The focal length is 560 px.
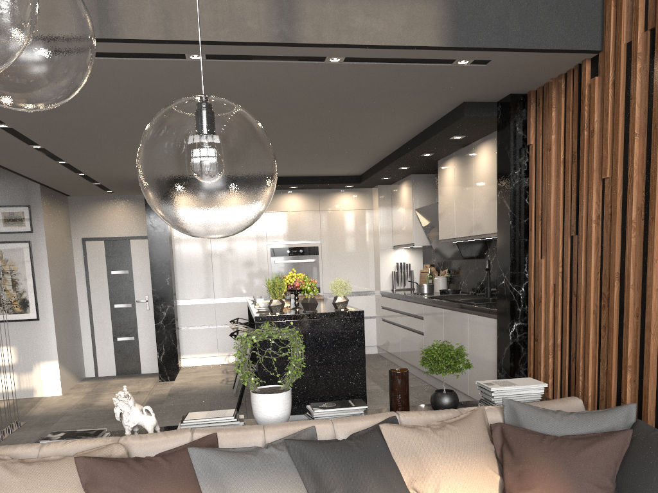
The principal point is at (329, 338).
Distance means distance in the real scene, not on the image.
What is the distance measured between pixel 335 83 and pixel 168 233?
4110 millimetres

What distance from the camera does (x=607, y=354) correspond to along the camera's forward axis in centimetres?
321

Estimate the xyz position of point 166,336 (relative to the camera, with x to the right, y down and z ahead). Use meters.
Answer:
(-2.07, -0.02, 7.16)

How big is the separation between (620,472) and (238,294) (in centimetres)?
589

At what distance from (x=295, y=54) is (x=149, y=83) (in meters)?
0.95

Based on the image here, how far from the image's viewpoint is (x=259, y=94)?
361 centimetres

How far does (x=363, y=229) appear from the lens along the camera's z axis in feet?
25.4

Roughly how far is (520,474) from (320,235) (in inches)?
225

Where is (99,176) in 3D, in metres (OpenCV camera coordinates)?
(-2.64, -1.86, 6.47)

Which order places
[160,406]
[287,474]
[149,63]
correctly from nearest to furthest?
1. [287,474]
2. [149,63]
3. [160,406]

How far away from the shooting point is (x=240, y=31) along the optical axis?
9.03ft

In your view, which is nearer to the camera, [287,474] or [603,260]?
[287,474]

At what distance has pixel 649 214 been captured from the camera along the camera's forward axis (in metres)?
2.77

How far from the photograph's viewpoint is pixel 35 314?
23.1 ft

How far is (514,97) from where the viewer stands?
3833mm

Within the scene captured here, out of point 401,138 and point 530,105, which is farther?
point 401,138

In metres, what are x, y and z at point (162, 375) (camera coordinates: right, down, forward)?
(-2.14, 0.49, 7.21)

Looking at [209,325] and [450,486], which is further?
[209,325]

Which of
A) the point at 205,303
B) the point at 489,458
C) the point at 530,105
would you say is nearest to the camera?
the point at 489,458

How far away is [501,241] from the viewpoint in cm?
408

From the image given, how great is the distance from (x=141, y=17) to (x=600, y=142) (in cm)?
249

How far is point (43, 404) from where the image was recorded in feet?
22.2

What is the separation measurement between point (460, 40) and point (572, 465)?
2.20 metres
